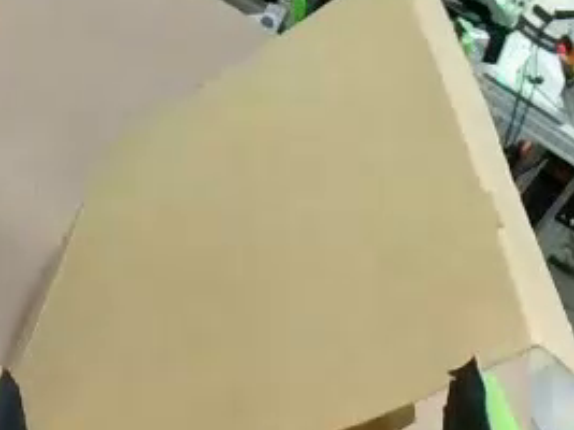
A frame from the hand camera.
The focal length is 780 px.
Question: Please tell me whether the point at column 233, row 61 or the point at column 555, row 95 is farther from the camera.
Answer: The point at column 555, row 95.

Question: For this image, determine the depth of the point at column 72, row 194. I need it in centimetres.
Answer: 49.7 centimetres.

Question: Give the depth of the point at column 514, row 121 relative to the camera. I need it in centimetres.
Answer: 170.7 centimetres.

